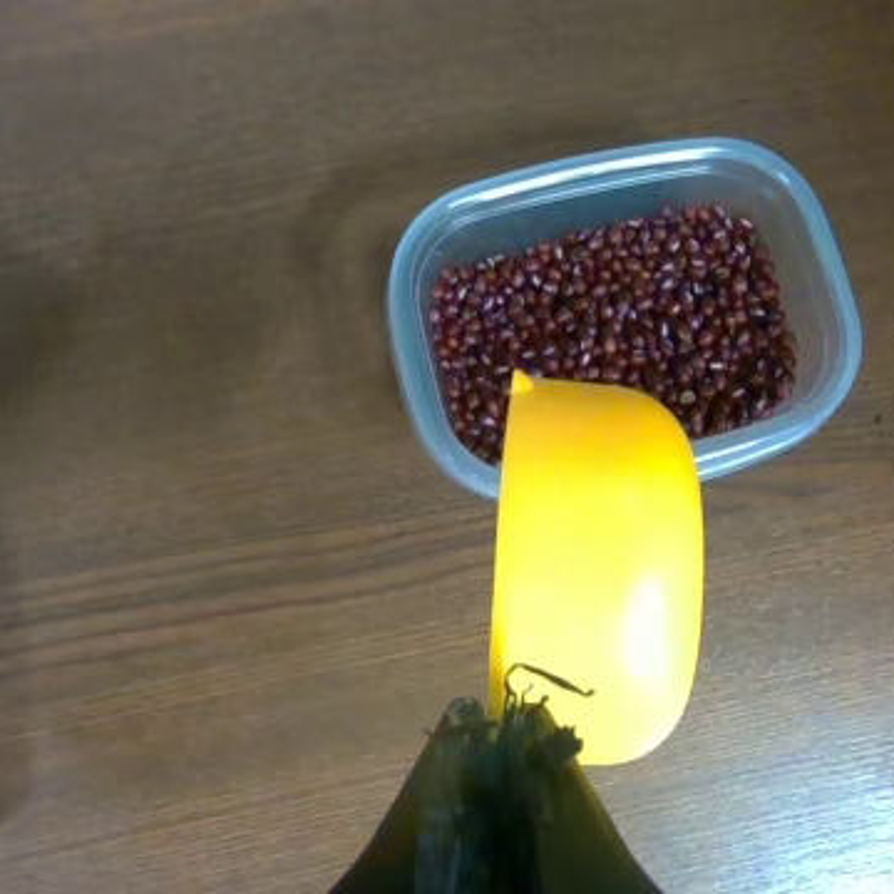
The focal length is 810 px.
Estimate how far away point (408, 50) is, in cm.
37.9
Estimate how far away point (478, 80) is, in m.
0.38
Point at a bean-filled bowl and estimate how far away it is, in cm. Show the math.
Pixel: (632, 269)
Edges: (395, 362), (847, 280)
Span in the image = √((847 − 395)² + (362 − 280)²) = 459 px
Real span ≈ 16.2 cm
Depth = focal length × real span ÷ span in the image = 810 × 16.2 ÷ 459 = 28.6 cm
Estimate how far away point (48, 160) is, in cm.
36.1
